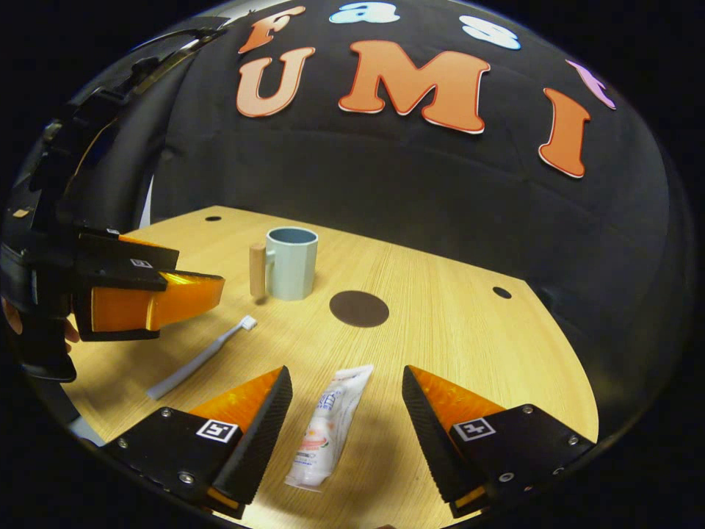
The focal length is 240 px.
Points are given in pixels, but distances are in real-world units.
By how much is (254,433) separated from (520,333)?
421 millimetres

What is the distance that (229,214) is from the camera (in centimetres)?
64.9

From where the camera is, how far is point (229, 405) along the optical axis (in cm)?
8.0

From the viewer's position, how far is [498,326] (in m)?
0.328

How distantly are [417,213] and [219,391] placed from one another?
560mm

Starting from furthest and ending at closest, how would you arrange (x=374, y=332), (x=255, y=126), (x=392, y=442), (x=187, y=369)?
(x=255, y=126), (x=374, y=332), (x=187, y=369), (x=392, y=442)

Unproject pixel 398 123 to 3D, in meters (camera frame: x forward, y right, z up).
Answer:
(0.445, 0.109, 0.370)

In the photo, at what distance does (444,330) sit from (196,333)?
1.055ft

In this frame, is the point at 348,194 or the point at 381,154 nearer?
the point at 381,154

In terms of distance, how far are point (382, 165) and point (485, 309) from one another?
423mm

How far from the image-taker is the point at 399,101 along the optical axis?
40.8 centimetres

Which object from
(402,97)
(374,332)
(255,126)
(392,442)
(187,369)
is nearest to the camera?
(392,442)

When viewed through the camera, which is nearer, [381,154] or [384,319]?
[384,319]

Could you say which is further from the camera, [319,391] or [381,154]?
[381,154]

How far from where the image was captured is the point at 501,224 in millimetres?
492

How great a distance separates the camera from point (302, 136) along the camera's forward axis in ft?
1.737

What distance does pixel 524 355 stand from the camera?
261mm

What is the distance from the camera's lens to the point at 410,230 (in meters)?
0.587

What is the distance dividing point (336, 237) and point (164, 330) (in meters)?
0.462

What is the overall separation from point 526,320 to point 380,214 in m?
0.448

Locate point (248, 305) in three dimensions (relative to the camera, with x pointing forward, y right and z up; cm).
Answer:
(28.3, -13.6, -6.0)

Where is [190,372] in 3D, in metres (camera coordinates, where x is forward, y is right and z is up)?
(0.159, -0.152, -0.115)

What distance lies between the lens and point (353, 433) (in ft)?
0.483
